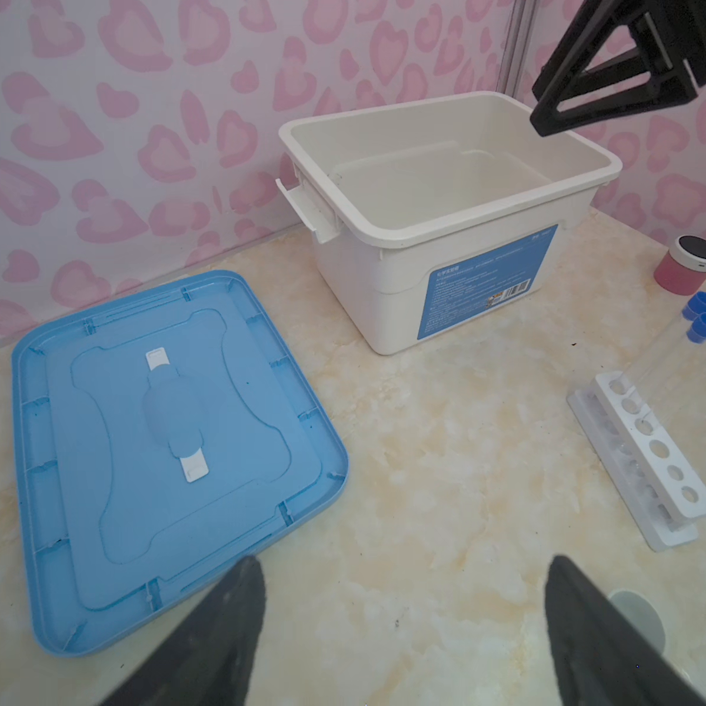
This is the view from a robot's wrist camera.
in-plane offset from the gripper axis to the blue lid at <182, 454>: 199 mm to the left, 156 mm down
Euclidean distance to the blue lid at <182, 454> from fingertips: 342 mm
